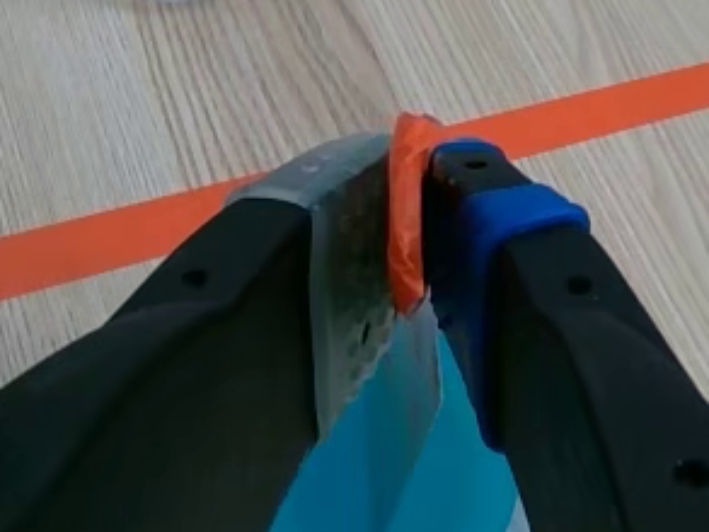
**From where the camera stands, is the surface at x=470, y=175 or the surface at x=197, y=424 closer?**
surface at x=197, y=424

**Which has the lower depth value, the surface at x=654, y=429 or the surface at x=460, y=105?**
surface at x=654, y=429

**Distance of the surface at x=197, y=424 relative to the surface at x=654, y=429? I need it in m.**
0.039

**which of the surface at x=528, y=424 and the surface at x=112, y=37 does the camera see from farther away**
surface at x=112, y=37

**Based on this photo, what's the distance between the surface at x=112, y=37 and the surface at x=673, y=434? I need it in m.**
0.302

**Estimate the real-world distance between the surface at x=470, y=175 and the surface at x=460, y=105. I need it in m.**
0.235

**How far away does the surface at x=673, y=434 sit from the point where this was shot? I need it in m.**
0.069

